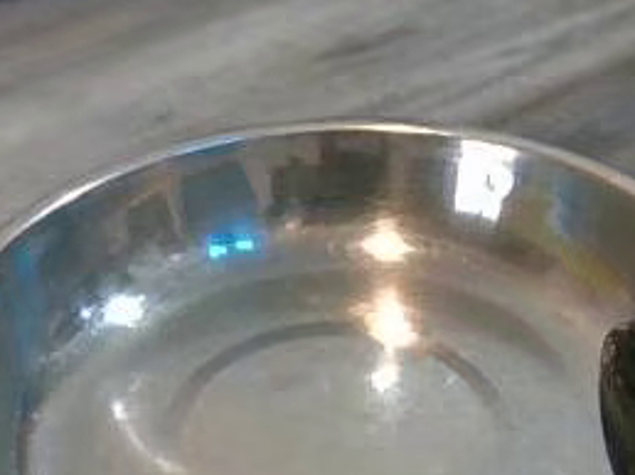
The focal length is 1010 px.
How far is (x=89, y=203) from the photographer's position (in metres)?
0.23

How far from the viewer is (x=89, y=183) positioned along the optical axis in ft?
0.77

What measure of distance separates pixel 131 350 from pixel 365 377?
0.168 feet

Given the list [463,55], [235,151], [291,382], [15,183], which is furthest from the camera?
[463,55]

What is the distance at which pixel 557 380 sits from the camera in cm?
21.2

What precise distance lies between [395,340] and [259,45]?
0.628 feet

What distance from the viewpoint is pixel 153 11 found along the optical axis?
0.42 metres

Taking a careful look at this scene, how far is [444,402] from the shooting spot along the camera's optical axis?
0.698ft

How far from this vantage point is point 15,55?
390 mm

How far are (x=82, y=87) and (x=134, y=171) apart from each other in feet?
0.45

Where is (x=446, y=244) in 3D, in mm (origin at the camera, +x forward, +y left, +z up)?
(240, -30, -2)

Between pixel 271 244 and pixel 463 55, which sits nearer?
pixel 271 244

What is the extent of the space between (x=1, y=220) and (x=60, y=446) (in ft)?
0.37

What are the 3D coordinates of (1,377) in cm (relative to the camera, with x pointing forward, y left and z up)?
(19.2, 6.2, -2.8)

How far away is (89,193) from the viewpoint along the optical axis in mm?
233

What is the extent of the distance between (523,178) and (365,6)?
0.19 m

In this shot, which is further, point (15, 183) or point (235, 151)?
point (15, 183)

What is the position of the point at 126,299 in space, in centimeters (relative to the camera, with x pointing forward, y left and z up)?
(22.3, 4.3, -1.4)

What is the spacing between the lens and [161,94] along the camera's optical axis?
1.166ft

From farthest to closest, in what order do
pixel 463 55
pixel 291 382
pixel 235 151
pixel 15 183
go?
pixel 463 55
pixel 15 183
pixel 235 151
pixel 291 382

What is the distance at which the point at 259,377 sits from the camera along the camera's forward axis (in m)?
0.22

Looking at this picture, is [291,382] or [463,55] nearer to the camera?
[291,382]

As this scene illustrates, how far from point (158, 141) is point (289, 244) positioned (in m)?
0.10
